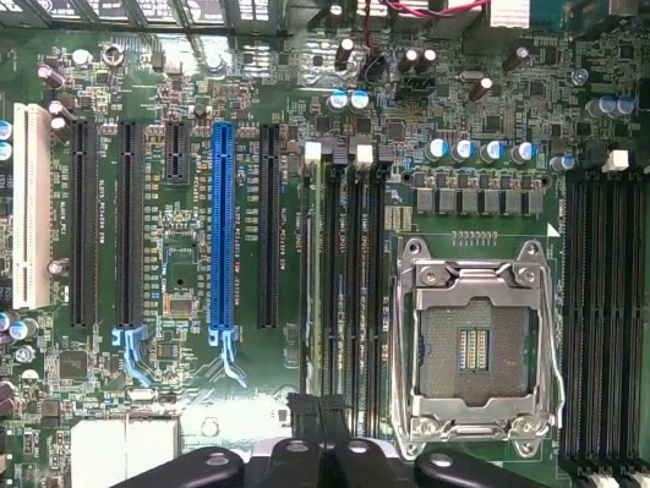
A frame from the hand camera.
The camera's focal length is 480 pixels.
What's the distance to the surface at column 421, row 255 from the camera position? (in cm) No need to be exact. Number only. 22
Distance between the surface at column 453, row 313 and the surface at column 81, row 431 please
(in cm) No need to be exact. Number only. 17
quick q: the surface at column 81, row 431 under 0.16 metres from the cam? no
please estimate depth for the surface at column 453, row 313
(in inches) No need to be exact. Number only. 9
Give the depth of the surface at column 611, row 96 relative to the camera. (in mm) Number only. 238
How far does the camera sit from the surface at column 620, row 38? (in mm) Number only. 239
